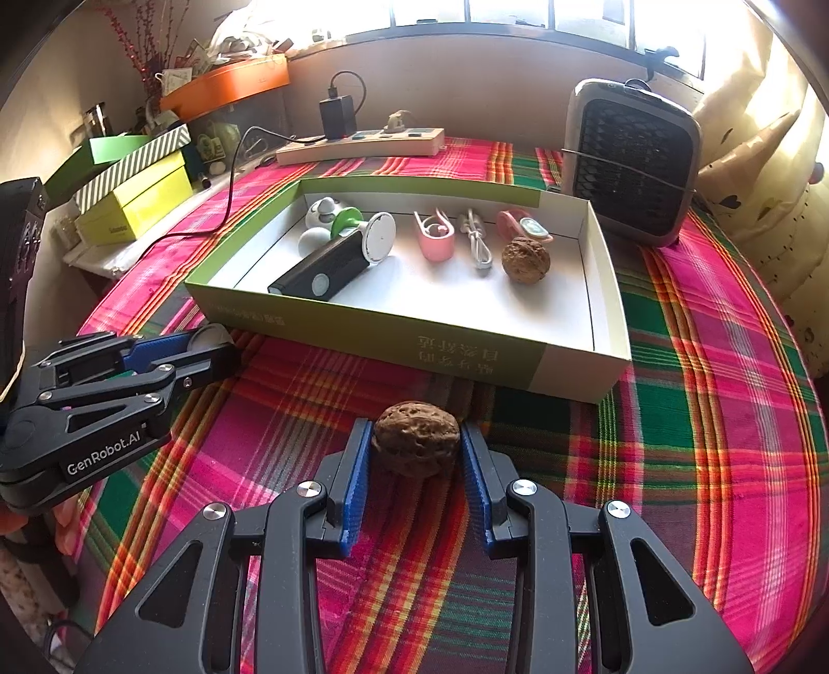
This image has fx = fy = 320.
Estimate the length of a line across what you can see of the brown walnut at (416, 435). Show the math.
Physical size ≈ 2.7 cm
Opposite edges: (409, 477), (422, 402)
Size in pixels = sqrt((422 - 409)^2 + (477 - 402)^2) = 76 px
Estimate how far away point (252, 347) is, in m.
0.166
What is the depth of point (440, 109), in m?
0.445
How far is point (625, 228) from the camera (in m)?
0.207
